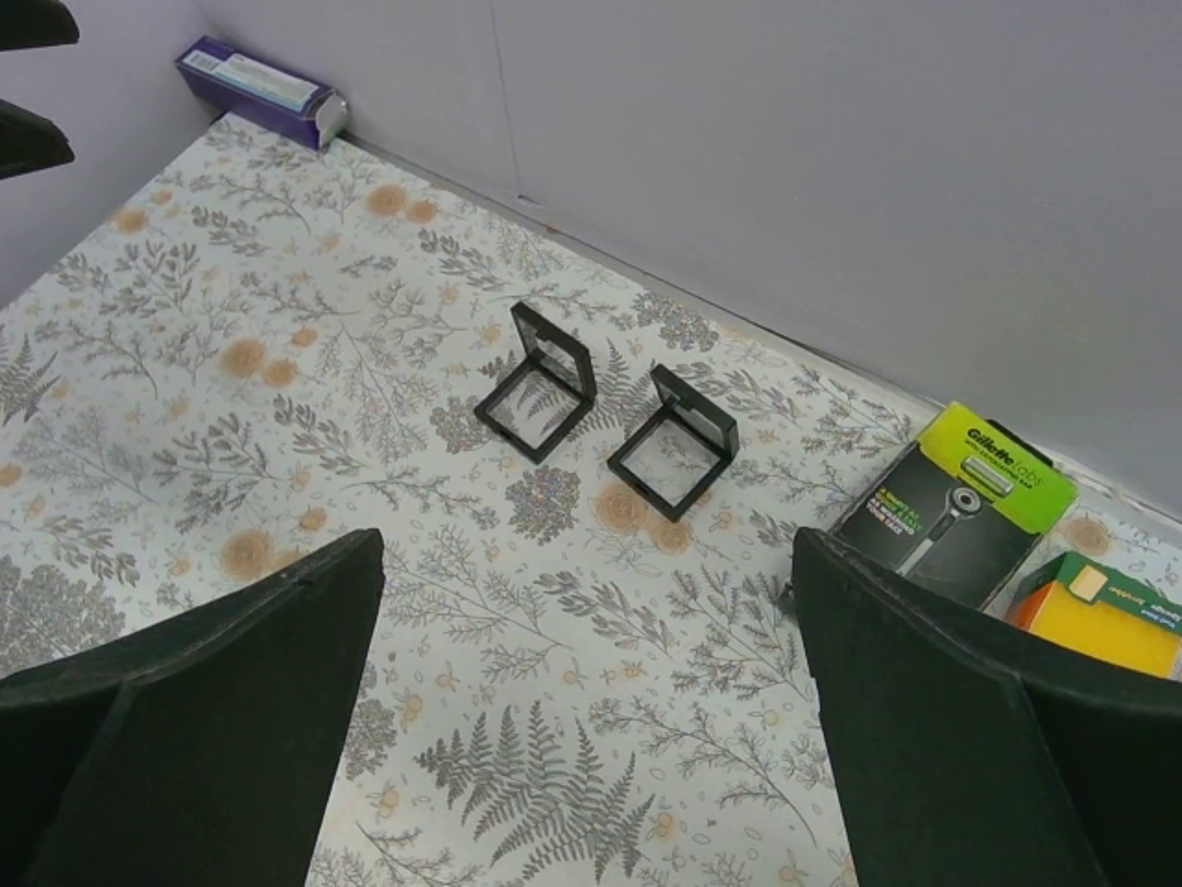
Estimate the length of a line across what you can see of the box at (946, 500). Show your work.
True size ≈ 9.2 cm
Endpoints: (898, 459), (1020, 563)
Size in the image = √((1020 - 898)² + (563 - 459)²) = 160 px
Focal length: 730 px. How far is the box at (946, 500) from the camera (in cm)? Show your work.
Depth = focal length × true size / size in the image = 730 × 9.2 / 160 = 42.0 cm
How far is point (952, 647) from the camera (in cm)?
8.6
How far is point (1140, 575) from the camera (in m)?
0.47
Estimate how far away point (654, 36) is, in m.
0.42
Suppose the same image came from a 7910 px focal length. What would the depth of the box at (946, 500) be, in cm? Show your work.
Depth = focal length × true size / size in the image = 7910 × 9.2 / 160 = 454.8 cm
